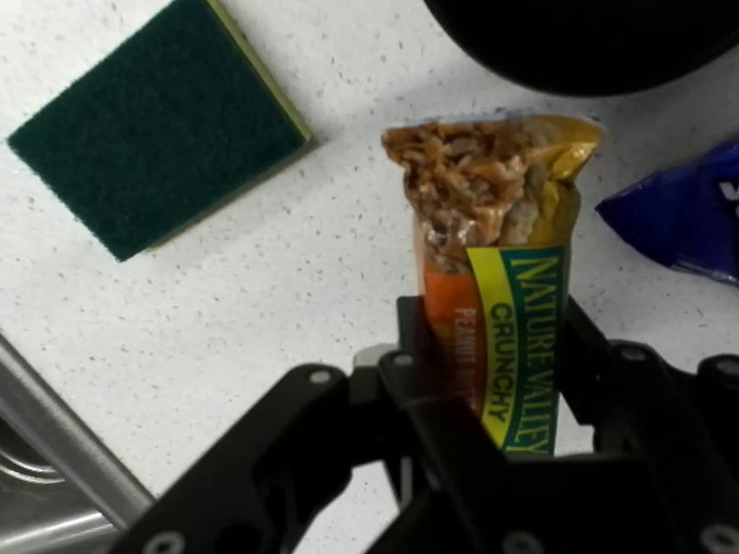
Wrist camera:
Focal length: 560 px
Input: What's the camera's distance to point (352, 205)? In inches, please.
Output: 10.4 in
Input: I want to know how far point (254, 77) is from the camera. In inches, please.
Output: 8.7 in
Input: Camera-to-green-and-yellow sponge at pixel (162, 131) range? In inches, please. It may not be in the frame, in which case answer 'absent'.
Output: 9.2 in
